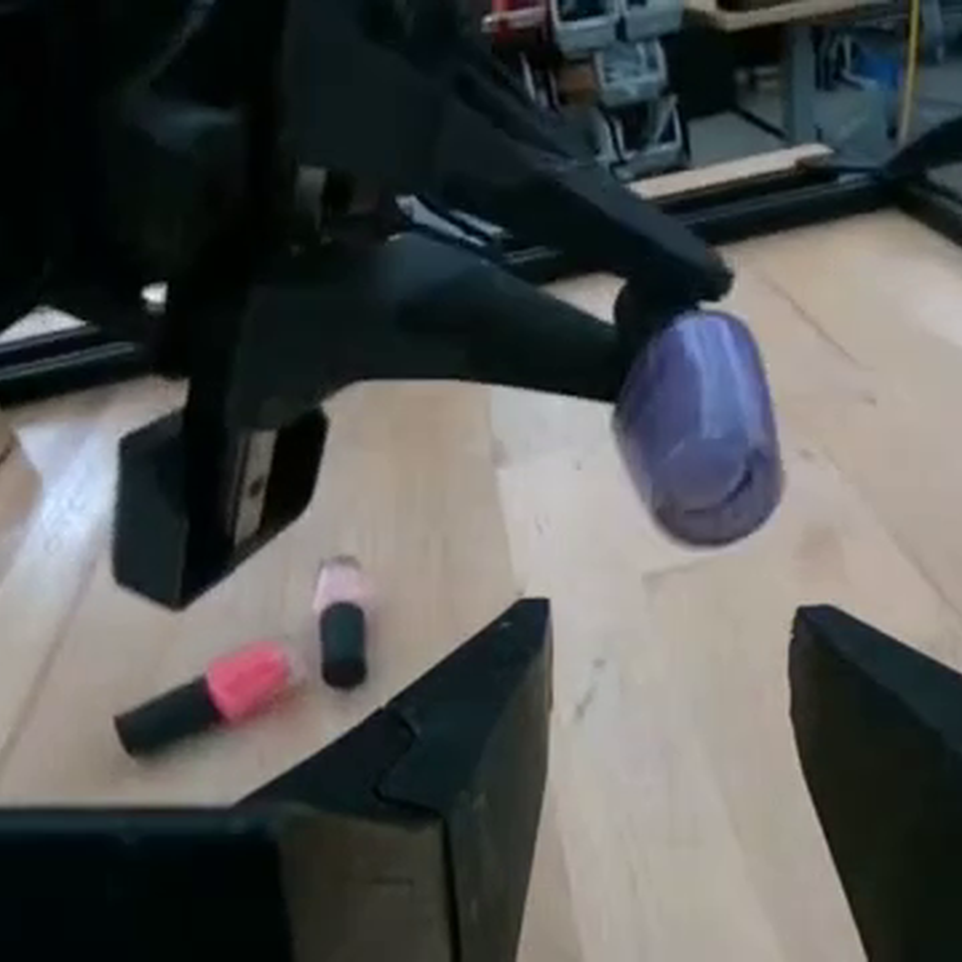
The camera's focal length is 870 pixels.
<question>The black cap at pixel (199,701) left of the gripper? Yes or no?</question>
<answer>yes</answer>
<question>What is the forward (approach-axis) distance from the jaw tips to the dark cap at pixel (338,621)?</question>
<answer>18.1 centimetres</answer>
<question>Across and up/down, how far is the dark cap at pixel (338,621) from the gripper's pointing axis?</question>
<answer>10.0 centimetres to the left and 10.0 centimetres down</answer>
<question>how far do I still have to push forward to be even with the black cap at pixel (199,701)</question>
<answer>15.3 centimetres</answer>
